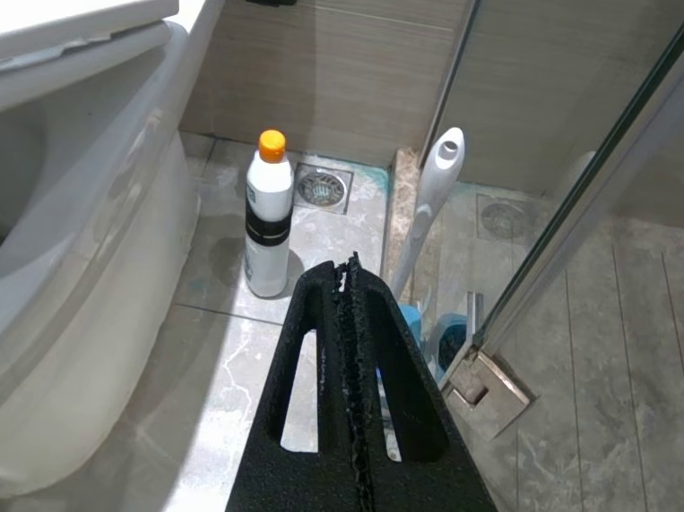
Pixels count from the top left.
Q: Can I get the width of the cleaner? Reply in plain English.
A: A gripper closing on the cleaner needs an opening of about 2.2 inches.
